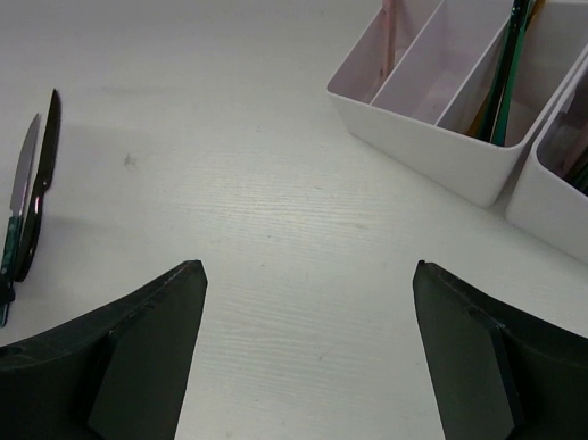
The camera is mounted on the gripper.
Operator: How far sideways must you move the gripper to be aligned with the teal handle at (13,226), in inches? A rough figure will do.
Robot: left: 12 inches
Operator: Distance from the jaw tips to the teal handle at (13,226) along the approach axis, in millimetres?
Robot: 208 millimetres
